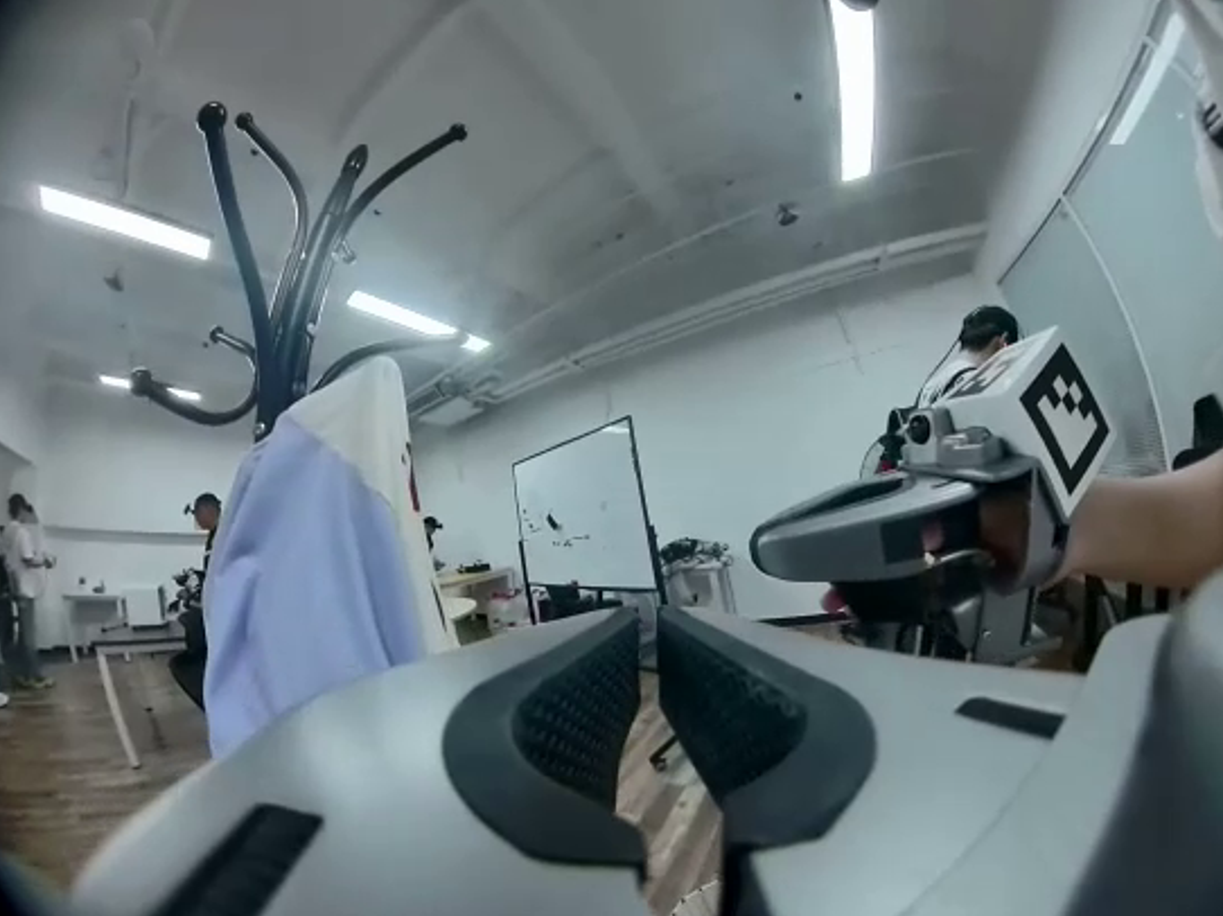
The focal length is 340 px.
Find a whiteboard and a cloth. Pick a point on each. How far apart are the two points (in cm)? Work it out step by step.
Whiteboard: pixel (581, 492), depth ≈ 193.6 cm
Cloth: pixel (355, 565), depth ≈ 16.3 cm
Gap across the image ≈ 27.8 cm
Depth gap = 193.6 − 16.3 = 177.3 cm
Distance = √(gap across the image² + depth gap²) = √(27.8² + 177.3²) = 179.5 cm
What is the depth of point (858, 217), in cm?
237.0
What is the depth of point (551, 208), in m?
2.427
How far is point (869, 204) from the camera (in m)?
2.301
